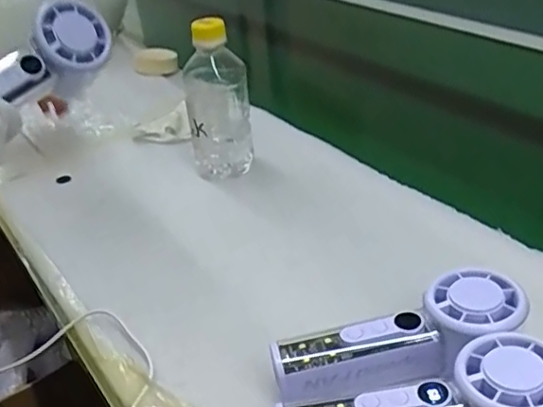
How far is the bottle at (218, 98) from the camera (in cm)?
56.8
